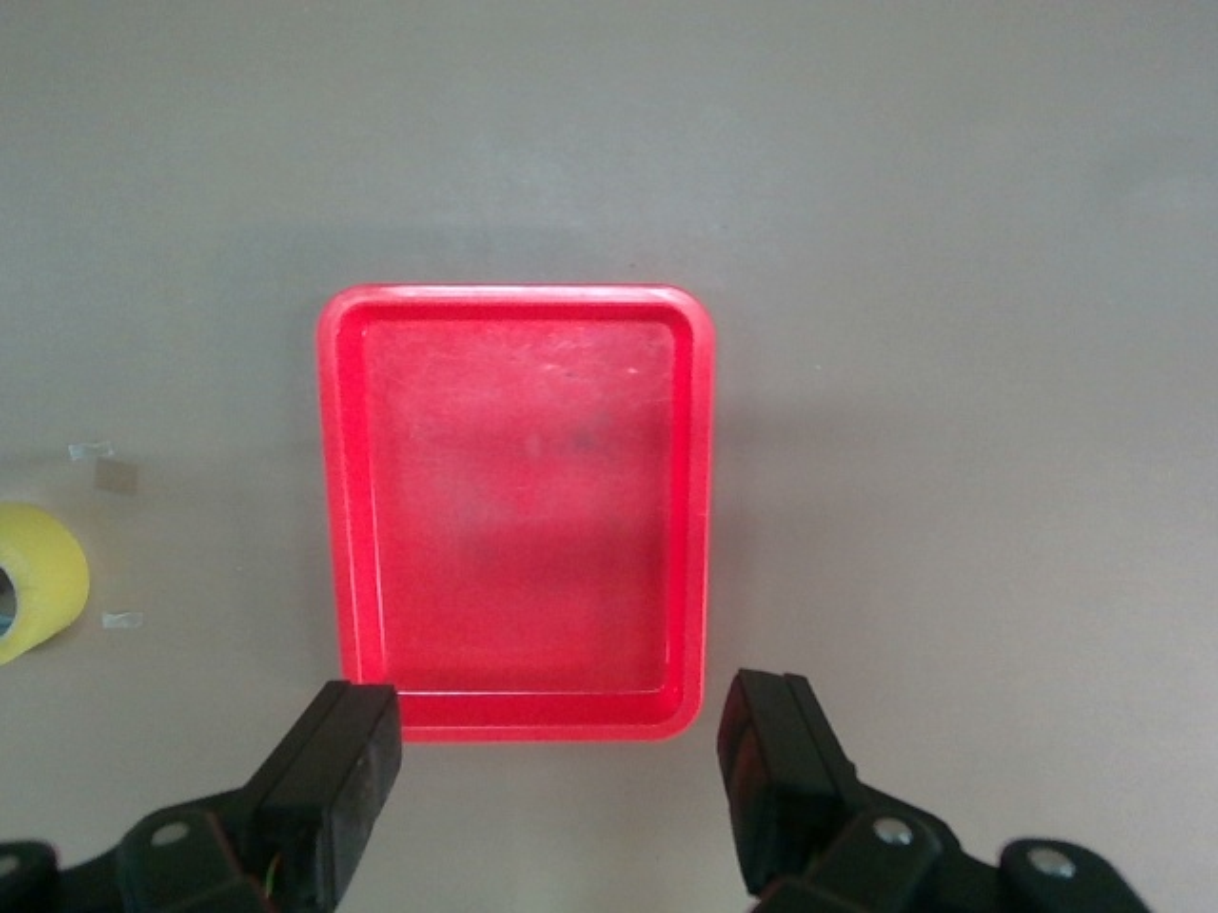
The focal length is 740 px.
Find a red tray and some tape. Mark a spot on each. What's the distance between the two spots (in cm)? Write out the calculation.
Red tray: pixel (518, 432), depth ≈ 53.3 cm
Tape: pixel (44, 569), depth ≈ 51.0 cm
Difference in the image plane ≈ 34.3 cm
Depth difference = 53.3 - 51.0 = 2.3 cm
Straight-line distance = sqrt(difference in the image plane^2 + depth difference^2) = sqrt(34.3^2 + 2.3^2) = 34.4 cm
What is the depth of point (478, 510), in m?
0.544
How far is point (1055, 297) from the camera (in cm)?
52.1
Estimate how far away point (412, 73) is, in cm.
48.3
